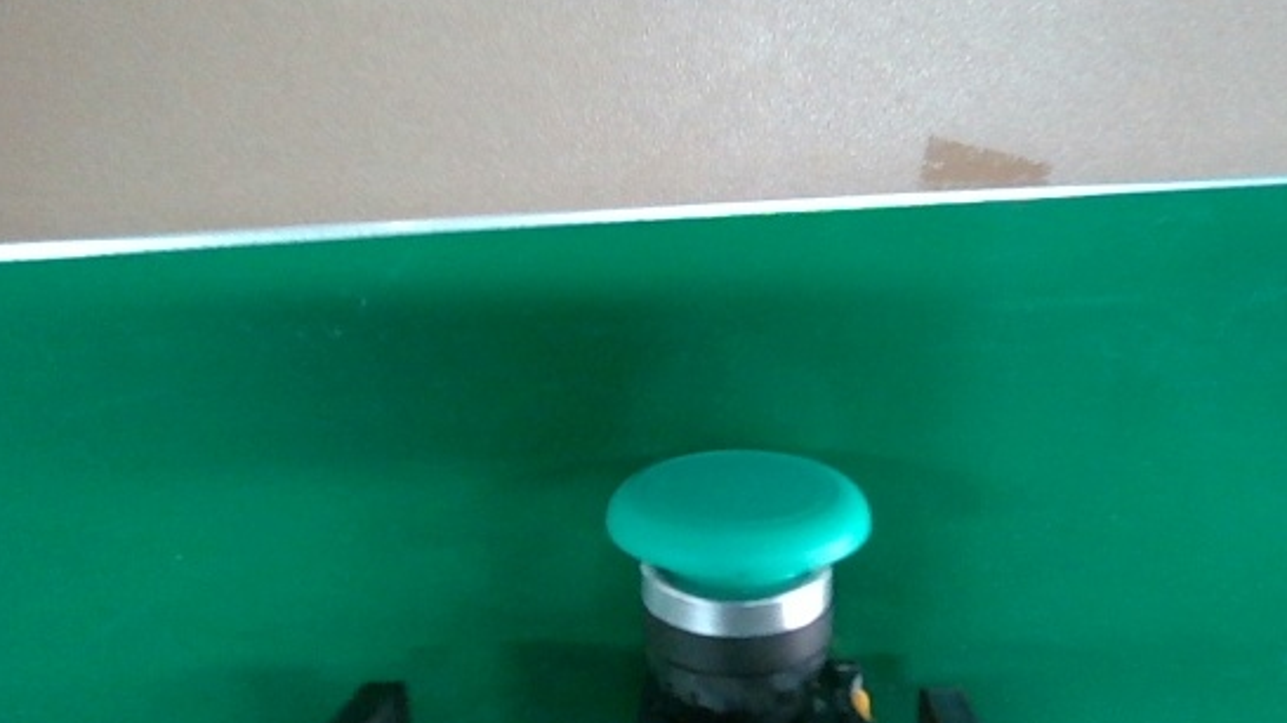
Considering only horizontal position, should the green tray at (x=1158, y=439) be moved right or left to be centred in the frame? left
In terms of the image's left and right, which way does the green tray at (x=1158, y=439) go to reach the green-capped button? left
